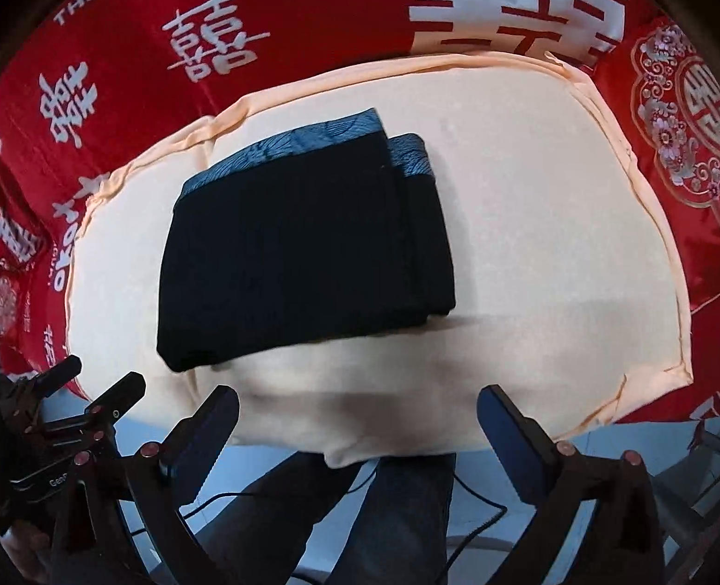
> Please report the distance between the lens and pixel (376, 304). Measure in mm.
189
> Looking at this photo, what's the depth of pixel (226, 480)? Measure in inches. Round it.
33
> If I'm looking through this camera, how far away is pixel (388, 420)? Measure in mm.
262
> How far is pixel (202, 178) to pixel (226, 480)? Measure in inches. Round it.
42
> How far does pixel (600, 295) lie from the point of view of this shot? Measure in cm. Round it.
22
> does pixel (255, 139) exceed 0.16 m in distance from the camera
yes
